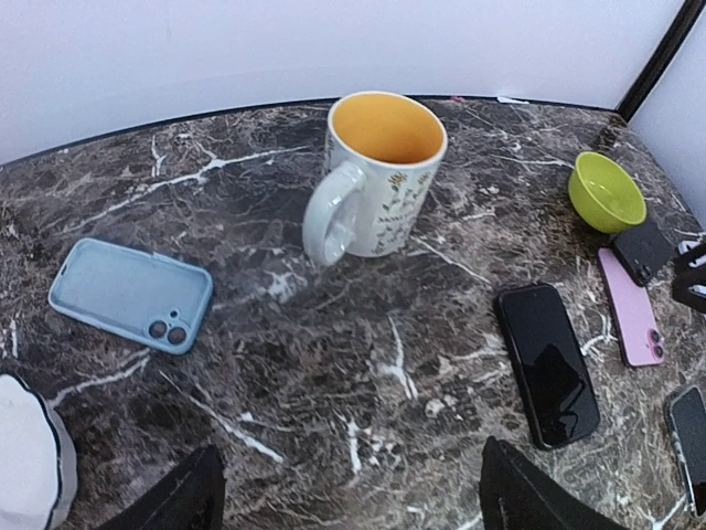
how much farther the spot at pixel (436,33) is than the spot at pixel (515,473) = 355 millimeters
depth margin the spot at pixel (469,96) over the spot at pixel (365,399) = 256 millimeters
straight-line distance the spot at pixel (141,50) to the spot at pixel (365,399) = 430 millimeters
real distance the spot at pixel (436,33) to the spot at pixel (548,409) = 456 millimeters
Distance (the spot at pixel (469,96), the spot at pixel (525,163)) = 167 millimeters
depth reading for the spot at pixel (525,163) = 440 millimeters
